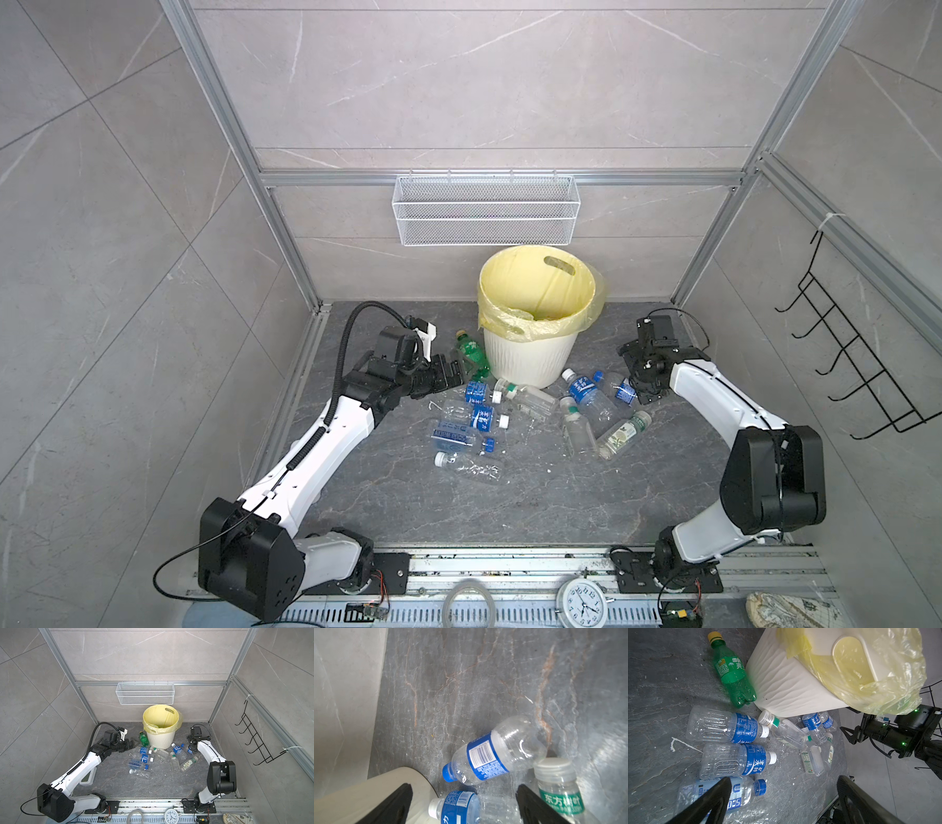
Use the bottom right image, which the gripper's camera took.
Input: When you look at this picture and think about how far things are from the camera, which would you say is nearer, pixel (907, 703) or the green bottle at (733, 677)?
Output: pixel (907, 703)
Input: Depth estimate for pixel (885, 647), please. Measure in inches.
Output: roughly 3.9 in
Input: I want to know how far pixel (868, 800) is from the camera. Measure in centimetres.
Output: roughly 6.5 cm
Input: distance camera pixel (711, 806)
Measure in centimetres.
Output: roughly 7.3 cm
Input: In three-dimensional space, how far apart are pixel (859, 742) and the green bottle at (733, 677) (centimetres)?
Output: roughly 43.7 cm
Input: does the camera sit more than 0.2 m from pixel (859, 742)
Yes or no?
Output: yes
